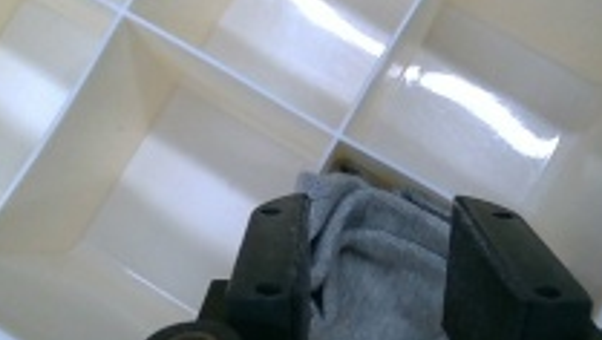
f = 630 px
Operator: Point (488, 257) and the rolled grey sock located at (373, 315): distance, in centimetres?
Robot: That's roughly 8.1 cm.
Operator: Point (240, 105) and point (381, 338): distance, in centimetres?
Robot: That's roughly 7.3 cm.
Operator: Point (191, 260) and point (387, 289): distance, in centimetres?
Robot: That's roughly 6.1 cm.
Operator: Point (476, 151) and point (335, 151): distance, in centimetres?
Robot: That's roughly 5.5 cm.
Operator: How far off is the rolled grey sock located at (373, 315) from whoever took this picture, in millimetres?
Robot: About 158 mm.
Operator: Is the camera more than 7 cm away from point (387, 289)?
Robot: yes
